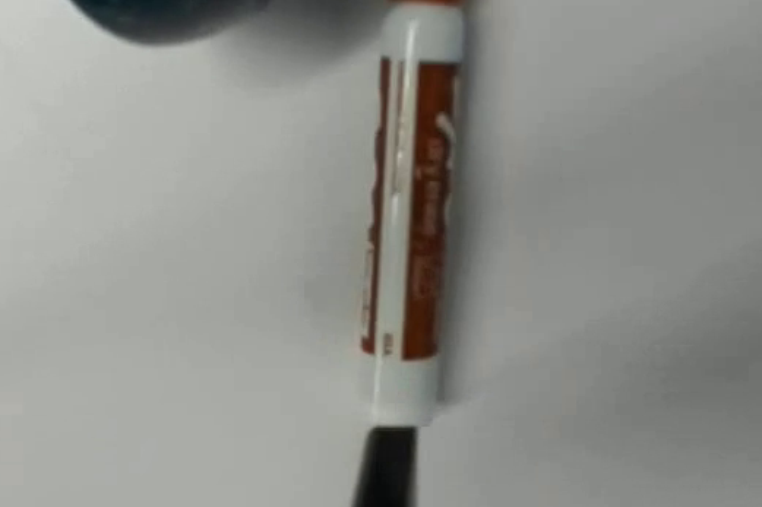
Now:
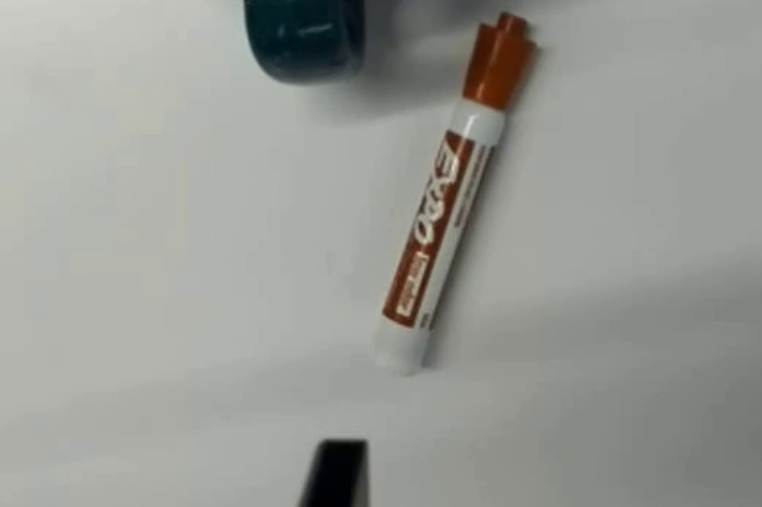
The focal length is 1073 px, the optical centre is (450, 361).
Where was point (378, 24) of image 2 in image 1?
out of view
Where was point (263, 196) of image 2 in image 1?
[185, 224]
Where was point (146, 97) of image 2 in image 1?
out of view
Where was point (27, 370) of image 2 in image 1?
out of view
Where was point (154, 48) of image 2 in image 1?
out of view
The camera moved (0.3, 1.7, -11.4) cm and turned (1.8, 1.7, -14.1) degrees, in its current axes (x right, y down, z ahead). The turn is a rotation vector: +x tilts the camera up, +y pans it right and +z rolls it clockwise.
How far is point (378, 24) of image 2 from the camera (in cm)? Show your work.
In image 1: out of view, so can't triangulate
Depth by eye ≈ 34.5 cm
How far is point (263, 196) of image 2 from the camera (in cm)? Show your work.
In image 1: (185, 224)
Lens distortion: small
Without the rotation = (185, 224) rotated by (-1.8, -1.7, 14.1) degrees = (190, 193)
Shift in x = 190 − 263 = -73 px
Pixels from centre = 190 − 450 = -260 px
Depth = (focal length × move right − pixels from centre × move ahead) ÷ shift = (1073 × 0.3 − (-260) × (-11.4)) ÷ (-73) = (321.9 − 2964) ÷ (-73) = -2642.1 ÷ (-73) = 36.2 cm
